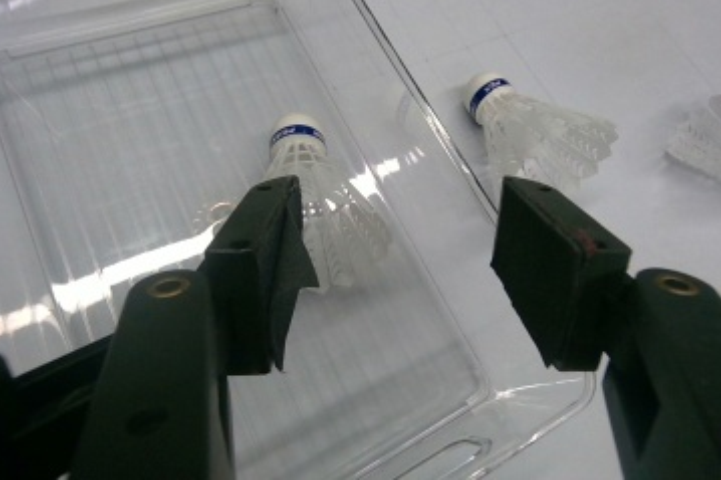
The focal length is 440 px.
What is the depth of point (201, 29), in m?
0.240
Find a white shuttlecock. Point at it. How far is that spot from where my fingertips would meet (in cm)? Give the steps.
Where the fingertips would meet: at (397, 220), depth ≈ 10.8 cm
White shuttlecock: at (346, 231), depth ≈ 19.3 cm
Ahead = object depth − fingertip depth = 19.3 − 10.8 = 8.5 cm
Right of the fingertips ≈ -1.9 cm
Down from the fingertips ≈ 0.1 cm
Distance = √(ahead² + right² + down²) = √(8.5² + (-1.9)² + 0.1²) = 8.7 cm
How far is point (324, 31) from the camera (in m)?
0.255
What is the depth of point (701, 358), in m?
0.060
